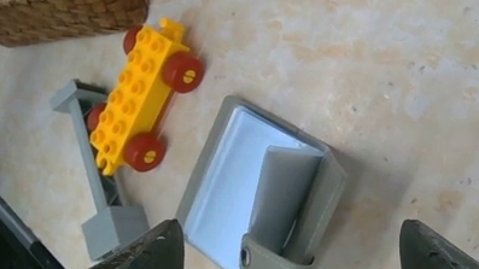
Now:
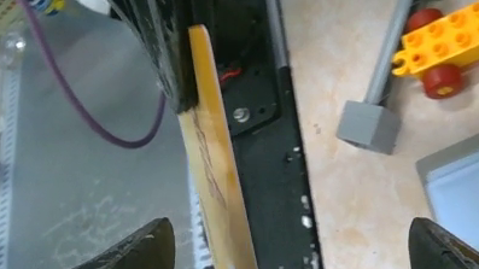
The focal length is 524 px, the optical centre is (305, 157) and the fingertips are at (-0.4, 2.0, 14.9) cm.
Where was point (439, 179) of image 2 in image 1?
[194, 223]
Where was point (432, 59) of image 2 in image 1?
[119, 140]
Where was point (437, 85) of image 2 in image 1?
[138, 156]
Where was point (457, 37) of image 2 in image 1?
[124, 109]
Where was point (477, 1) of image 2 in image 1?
[120, 74]
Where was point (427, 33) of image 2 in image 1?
[103, 123]
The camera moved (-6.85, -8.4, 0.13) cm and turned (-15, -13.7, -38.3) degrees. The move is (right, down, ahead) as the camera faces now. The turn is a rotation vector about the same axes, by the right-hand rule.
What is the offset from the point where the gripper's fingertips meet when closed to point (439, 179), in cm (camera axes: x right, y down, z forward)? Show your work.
Match in image 1: (194, 223)
Lens distortion: small
Without the rotation = (194, 223) rotated by (15, 13.7, 38.3) degrees = (340, 52)
Disparity in y = 52 - 179 = -127 px
Pixels from centre = 52 - 157 = -105 px
Depth = (focal length · move down - pixels from centre · move ahead) / disparity = (524 · (-8.4) - (-105) · 0.13) / (-127) = (-4401.6 - (-13.65)) / (-127) = -4387.95 / (-127) = 34.6 cm
Right of the camera = (x - centre x) · depth / focal length = (439 - 305) · 34.6 / 524 = 8.8 cm
Down from the camera = (y - centre y) · depth / focal length = (179 - 157) · 34.6 / 524 = 1.5 cm
From the fingertips = (right, down, depth) - fingertips = (8.8, 1.5, 34.6) - (-0.4, 2.0, 14.9) = (9.2, -0.5, 19.7) cm
Between the fingers? no
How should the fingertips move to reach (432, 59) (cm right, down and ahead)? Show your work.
Match in image 1: (119, 140)
Lens distortion: small
Without the rotation = (119, 140) rotated by (15, 13.7, 38.3) degrees = (331, -64)
Disparity in y = -64 - 59 = -123 px
Pixels from centre = -64 - 157 = -221 px
Depth = (focal length · move down - pixels from centre · move ahead) / disparity = (524 · (-8.4) - (-221) · 0.13) / (-123) = (-4401.6 - (-28.73)) / (-123) = -4372.87 / (-123) = 35.6 cm
Right of the camera = (x - centre x) · depth / focal length = (432 - 305) · 35.6 / 524 = 8.6 cm
Down from the camera = (y - centre y) · depth / focal length = (59 - 157) · 35.6 / 524 = -6.7 cm
From the fingertips = (right, down, depth) - fingertips = (8.6, -6.7, 35.6) - (-0.4, 2.0, 14.9) = (9.0, -8.7, 20.7) cm
Between the fingers? no
